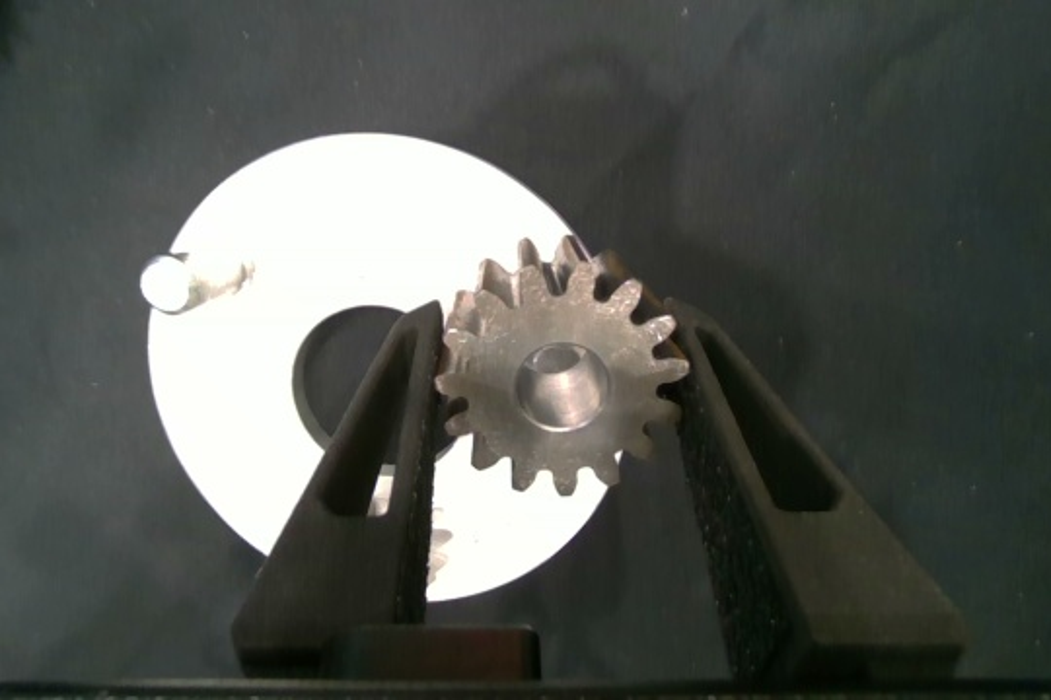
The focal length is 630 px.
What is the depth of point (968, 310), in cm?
15.5
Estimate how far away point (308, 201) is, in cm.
16.6
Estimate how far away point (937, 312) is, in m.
0.157
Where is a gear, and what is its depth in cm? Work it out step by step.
Pixel: (542, 415)
Edges: (457, 295), (651, 448)
Size in pixels = sqrt((651 - 457)**2 + (448 - 295)**2) = 247 px
Real size ~ 4.1 cm
Depth = focal length * real size / size in pixels = 630 * 4.1 / 247 = 10.5 cm
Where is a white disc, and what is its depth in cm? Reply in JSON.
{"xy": [362, 216], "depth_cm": 16.5}
